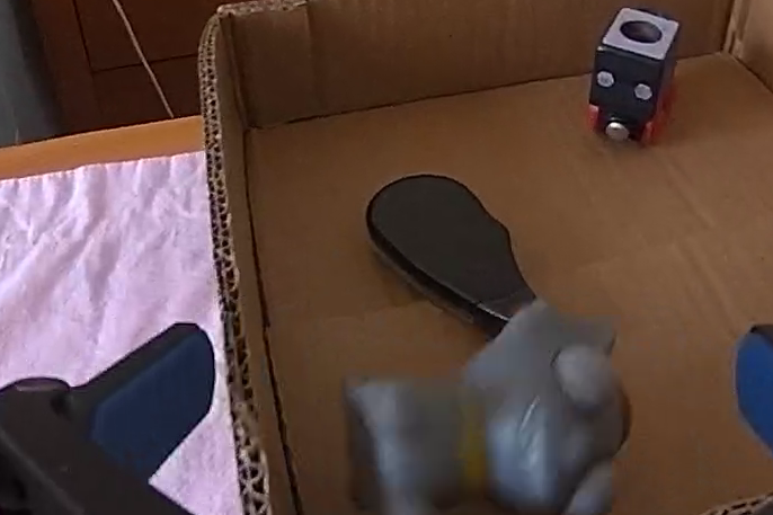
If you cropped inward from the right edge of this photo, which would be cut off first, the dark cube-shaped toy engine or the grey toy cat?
the dark cube-shaped toy engine

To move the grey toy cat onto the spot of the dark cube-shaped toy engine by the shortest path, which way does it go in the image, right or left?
right

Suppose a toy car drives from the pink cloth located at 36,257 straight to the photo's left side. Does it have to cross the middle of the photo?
no

